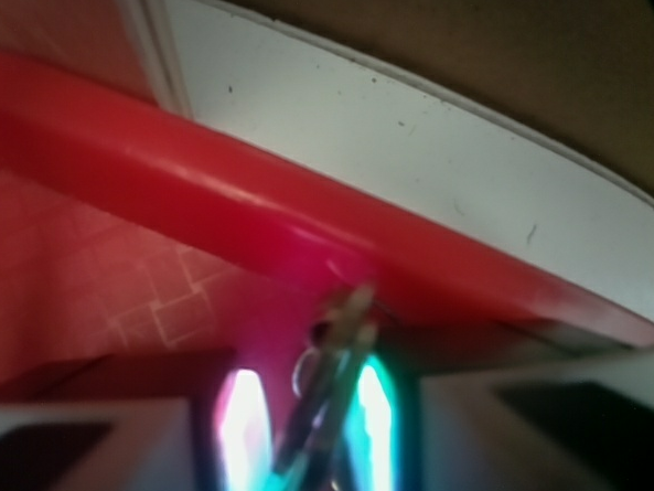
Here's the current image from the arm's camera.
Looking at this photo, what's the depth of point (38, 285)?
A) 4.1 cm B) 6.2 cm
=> B
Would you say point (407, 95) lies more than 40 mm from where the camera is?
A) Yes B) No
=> A
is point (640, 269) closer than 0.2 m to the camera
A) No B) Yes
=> B
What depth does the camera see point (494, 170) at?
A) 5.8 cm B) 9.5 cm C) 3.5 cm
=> B
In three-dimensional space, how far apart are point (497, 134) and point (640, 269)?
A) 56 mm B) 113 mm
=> A
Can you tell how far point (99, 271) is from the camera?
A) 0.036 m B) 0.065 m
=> B
